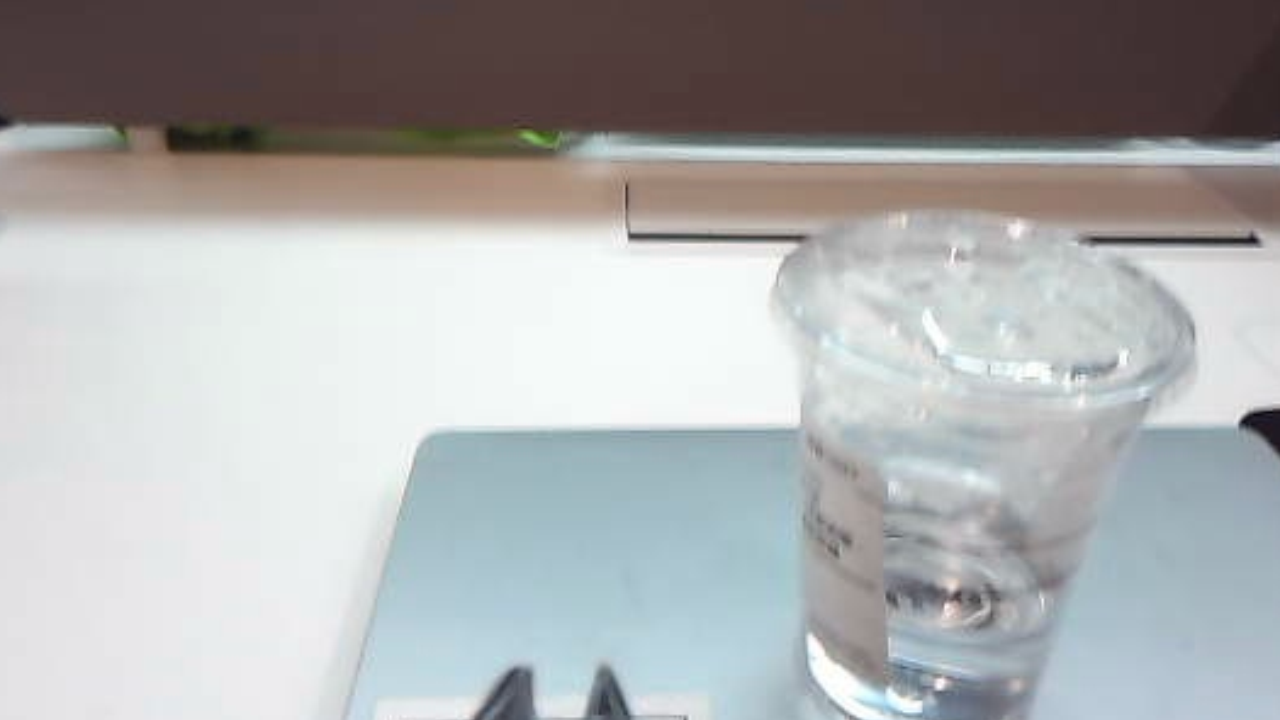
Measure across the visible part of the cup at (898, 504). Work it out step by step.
Actual size ≈ 13.8 cm
Opposite edges: (813, 688), (1028, 224)
Apparent size = √((1028 − 813)² + (688 − 224)²) = 511 px
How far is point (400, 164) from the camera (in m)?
0.721
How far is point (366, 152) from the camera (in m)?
0.738
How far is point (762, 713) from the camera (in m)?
0.293
